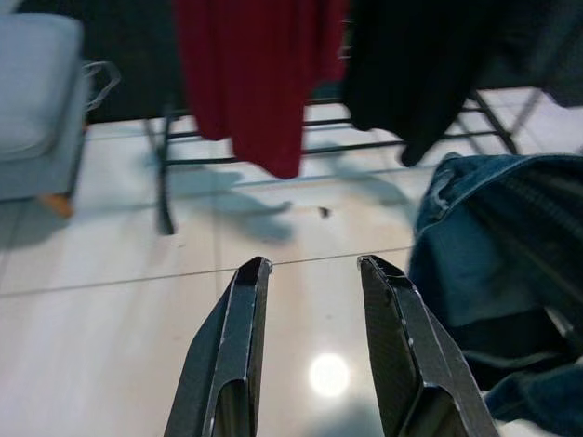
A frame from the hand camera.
> How far into the scene is the surface at x=25, y=300, counting from the camera? Reply in plain English.
Its depth is about 90.2 centimeters.
> Tell me the distance from the viewpoint to the surface at x=463, y=406. Reply in plain English.
Roughly 6.2 centimeters from the viewpoint.
> Length of the straight line joining the surface at x=205, y=119 and the surface at x=51, y=200? Reply in plain English.
Roughly 45.7 centimeters in a straight line.
